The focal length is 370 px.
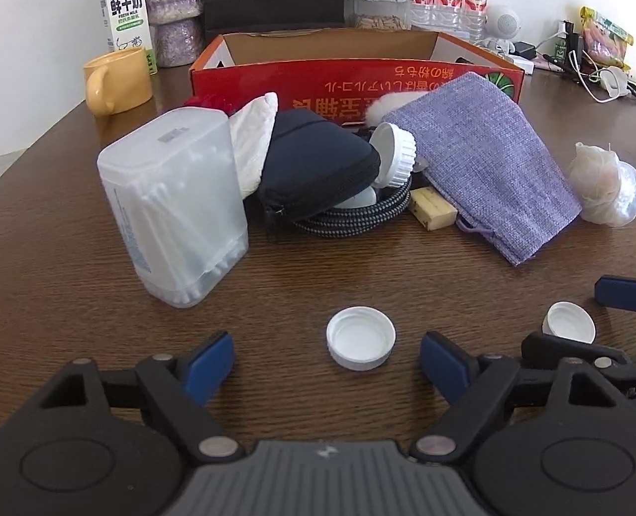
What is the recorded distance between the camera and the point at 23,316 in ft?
0.57

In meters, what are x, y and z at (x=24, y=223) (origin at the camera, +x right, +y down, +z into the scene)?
(-0.253, -0.027, 0.245)

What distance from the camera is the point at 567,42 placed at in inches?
24.39

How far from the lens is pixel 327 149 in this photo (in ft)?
0.68

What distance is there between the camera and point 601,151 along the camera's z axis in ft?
0.64

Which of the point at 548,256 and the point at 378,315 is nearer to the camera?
the point at 378,315

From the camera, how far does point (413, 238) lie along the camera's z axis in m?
0.22

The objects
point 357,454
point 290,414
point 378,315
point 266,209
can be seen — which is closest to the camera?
point 357,454

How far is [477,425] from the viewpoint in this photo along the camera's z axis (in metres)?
0.06

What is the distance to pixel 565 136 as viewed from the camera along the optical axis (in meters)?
0.35

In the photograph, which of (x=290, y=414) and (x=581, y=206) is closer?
(x=290, y=414)

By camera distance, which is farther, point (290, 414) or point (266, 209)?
point (266, 209)

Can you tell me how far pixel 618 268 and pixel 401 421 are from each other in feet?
0.62

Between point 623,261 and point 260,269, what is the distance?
0.810 ft

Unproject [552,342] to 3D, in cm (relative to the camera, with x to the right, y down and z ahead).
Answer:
(9.4, 3.5, 12.6)

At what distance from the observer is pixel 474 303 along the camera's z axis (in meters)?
0.18

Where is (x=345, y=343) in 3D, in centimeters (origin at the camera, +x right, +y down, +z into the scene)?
(1.2, 3.7, 15.6)

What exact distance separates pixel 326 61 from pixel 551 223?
0.22m

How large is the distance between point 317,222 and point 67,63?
854mm

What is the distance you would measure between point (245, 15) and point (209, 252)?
0.57m

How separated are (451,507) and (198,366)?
90mm

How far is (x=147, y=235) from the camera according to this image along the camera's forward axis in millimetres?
150

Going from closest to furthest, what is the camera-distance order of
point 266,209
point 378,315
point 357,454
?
point 357,454, point 378,315, point 266,209
